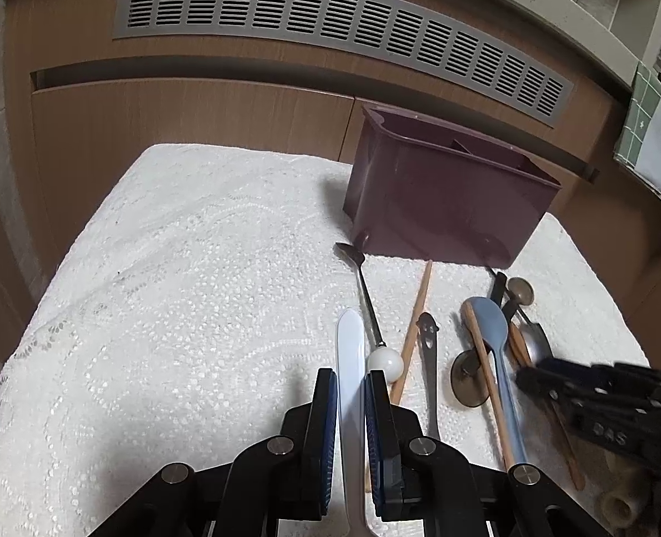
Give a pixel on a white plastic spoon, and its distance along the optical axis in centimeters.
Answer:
(350, 359), 12.7 centimeters

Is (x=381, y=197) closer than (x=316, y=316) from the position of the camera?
No

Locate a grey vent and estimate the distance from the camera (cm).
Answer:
(336, 36), 31.7 cm

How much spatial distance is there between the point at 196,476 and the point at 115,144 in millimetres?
446

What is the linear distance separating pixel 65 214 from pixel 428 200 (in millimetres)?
520

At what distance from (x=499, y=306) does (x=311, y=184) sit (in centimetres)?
22.7

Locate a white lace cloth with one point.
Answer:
(170, 292)

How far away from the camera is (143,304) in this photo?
0.199 m

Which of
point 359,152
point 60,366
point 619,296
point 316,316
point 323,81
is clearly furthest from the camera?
point 619,296

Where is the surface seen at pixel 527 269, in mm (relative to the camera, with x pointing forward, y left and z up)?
(338, -220, 2)

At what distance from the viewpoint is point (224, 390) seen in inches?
6.77

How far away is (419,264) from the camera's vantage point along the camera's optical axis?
0.297m

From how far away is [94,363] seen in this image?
159 millimetres

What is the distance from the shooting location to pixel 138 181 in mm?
300

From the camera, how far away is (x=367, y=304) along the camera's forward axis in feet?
0.793

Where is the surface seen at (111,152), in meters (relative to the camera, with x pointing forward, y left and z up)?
(0.371, 0.294, 0.158)

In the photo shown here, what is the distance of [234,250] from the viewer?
257mm

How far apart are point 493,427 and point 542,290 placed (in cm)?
19.6

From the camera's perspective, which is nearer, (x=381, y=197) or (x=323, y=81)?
(x=381, y=197)

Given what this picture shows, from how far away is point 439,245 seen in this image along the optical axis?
0.292 meters

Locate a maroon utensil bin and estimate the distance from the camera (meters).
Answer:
(442, 197), 0.257 meters
